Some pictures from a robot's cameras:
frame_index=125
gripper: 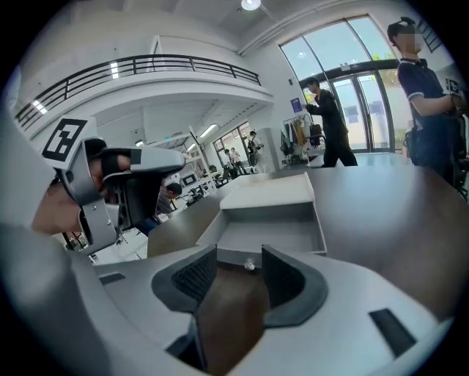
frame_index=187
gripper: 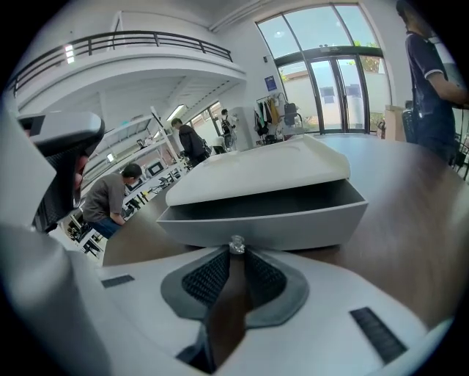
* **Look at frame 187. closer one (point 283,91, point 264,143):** Point 283,91
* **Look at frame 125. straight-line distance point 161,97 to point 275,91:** 379 cm
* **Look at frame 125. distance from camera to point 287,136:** 335 cm
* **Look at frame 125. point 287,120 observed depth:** 329 cm
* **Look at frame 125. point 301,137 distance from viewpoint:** 301 cm
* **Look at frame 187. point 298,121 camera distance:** 302 cm
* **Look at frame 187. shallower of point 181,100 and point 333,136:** Point 333,136
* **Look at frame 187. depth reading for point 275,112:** 287 cm
